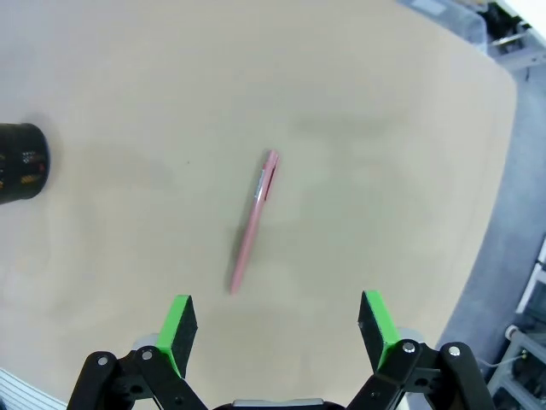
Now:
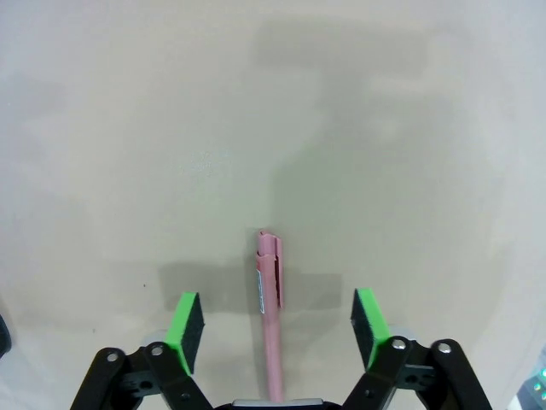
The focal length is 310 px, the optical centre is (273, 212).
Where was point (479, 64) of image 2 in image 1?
[411, 107]
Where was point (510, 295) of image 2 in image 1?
[412, 259]
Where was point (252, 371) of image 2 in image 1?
[230, 247]
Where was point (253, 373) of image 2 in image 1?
[231, 249]
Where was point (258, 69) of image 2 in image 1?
[300, 73]
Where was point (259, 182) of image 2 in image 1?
[281, 124]
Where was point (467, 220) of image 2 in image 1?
[385, 188]
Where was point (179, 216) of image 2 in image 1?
[234, 127]
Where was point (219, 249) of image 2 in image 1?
[247, 152]
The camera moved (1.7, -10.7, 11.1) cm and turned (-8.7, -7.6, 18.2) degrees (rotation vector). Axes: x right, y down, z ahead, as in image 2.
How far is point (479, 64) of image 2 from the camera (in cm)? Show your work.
Same point in image 1: (411, 107)
Lens distortion: too large to triangulate
Depth ≈ 12.3 cm
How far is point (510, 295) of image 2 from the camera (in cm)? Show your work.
Same point in image 1: (412, 259)
Lens distortion: too large to triangulate
Depth ≈ 17.0 cm
